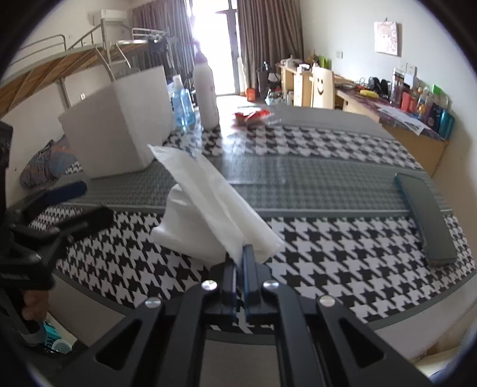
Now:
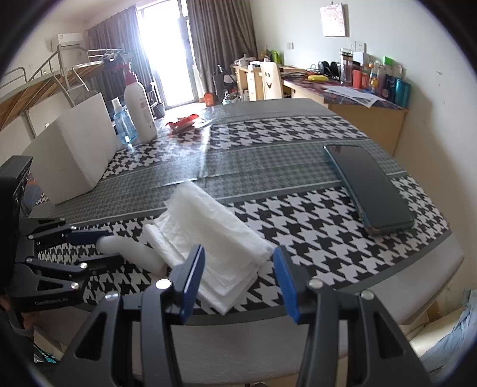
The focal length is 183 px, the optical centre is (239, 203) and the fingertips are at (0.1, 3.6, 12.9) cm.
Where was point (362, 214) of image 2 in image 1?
[426, 246]
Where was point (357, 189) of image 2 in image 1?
[421, 223]
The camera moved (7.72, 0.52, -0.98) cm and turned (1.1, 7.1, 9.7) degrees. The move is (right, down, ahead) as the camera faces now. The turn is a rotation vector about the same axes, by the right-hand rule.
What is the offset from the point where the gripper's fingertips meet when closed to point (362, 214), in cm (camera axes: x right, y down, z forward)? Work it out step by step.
Match in image 1: (426, 246)
Lens distortion: too large to triangulate
Depth ~ 15.4 cm
Right of the camera ~ 12.4 cm
Down from the camera ~ 1.1 cm
Offset = (right, down, depth) - fingertips = (12.4, 1.1, 15.4) - (0.1, 3.6, 12.9) = (12.3, -2.5, 2.5) cm
Between the fingers? no
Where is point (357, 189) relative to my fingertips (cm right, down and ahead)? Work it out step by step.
Match in image 1: (421, 223)
Lens distortion: too large to triangulate
Depth ~ 17.4 cm
Right of the camera ~ 13.2 cm
Down from the camera ~ -1.5 cm
Offset = (right, down, depth) - fingertips = (13.2, -1.5, 17.4) - (0.1, 3.6, 12.9) = (13.1, -5.1, 4.5) cm
Between the fingers? no
